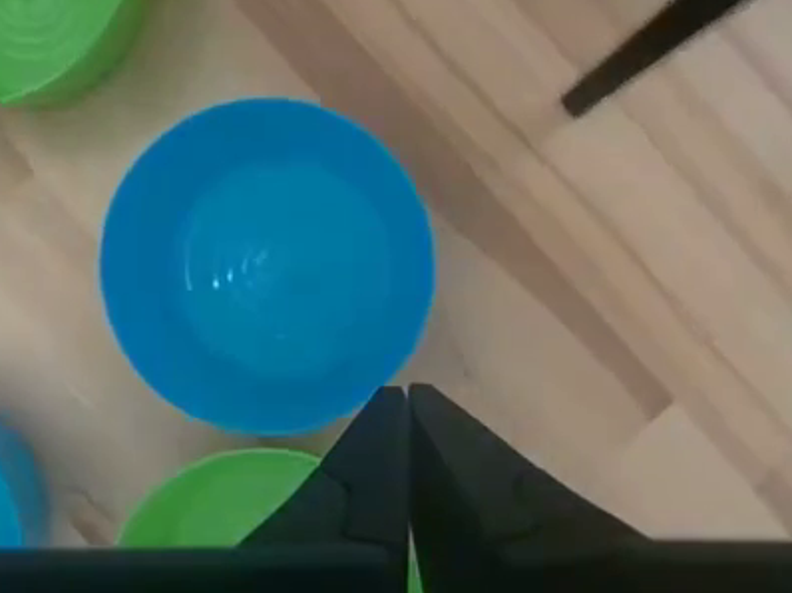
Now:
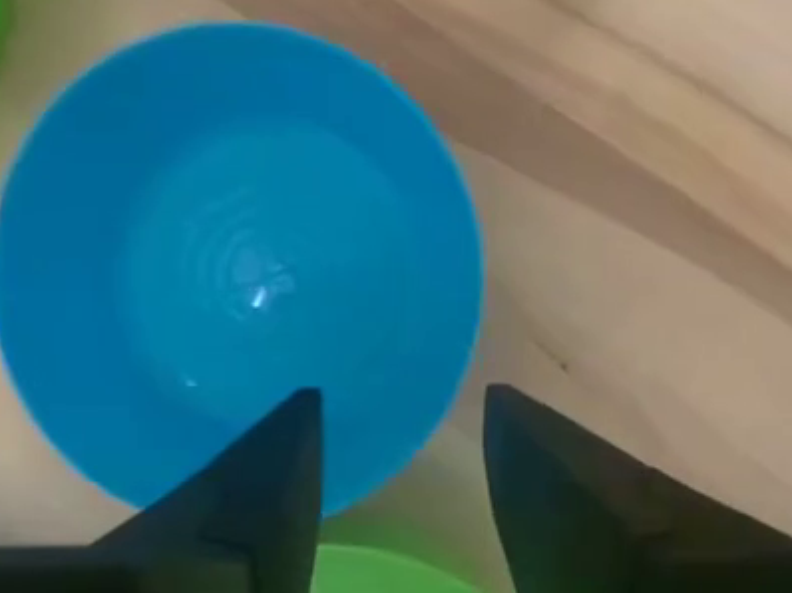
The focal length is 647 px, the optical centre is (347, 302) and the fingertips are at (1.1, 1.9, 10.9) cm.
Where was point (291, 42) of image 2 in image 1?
[343, 127]
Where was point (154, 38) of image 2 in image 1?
[260, 101]
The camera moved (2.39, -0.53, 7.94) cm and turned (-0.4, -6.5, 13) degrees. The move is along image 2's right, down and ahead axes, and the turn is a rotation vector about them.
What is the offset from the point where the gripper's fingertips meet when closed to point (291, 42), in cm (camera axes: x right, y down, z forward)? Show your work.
In image 1: (343, 127)
Lens distortion: small
With the camera's turn undone = (343, 127) rotated by (0.4, 6.5, -13) degrees = (376, 119)
Shift in x = 376 - 291 = 85 px
Pixels from centre = 376 - 347 = 29 px
Depth = (focal length × move right - pixels from centre × move ahead) / shift = (647 × 2.39 - 29 × 7.94) / 85 = (1546.33 - 230.26) / 85 = 1316.07 / 85 = 15.5 cm
Right of the camera = (x - centre x) × depth / focal length = (291 - 347) × 15.5 / 647 = -1.3 cm
Down from the camera = (y - centre y) × depth / focal length = (42 - 302) × 15.5 / 647 = -6.2 cm
Offset = (right, down, depth) - fingertips = (-1.3, -6.2, 15.5) - (1.1, 1.9, 10.9) = (-2.4, -8.1, 4.6) cm
Between the fingers? no
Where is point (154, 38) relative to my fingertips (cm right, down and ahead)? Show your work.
In image 1: (260, 101)
Lens distortion: small
With the camera's turn undone = (260, 101) rotated by (0.4, 6.5, -13) degrees = (290, 115)
Shift in x = 290 - 154 = 136 px
Pixels from centre = 290 - 347 = -57 px
Depth = (focal length × move right - pixels from centre × move ahead) / shift = (647 × 2.39 - (-57) × 7.94) / 136 = (1546.33 - (-452.58)) / 136 = 1998.91 / 136 = 14.7 cm
Right of the camera = (x - centre x) × depth / focal length = (154 - 347) × 14.7 / 647 = -4.4 cm
Down from the camera = (y - centre y) × depth / focal length = (38 - 302) × 14.7 / 647 = -6.0 cm
Offset = (right, down, depth) - fingertips = (-4.4, -6.0, 14.7) - (1.1, 1.9, 10.9) = (-5.5, -7.9, 3.8) cm
Between the fingers? no
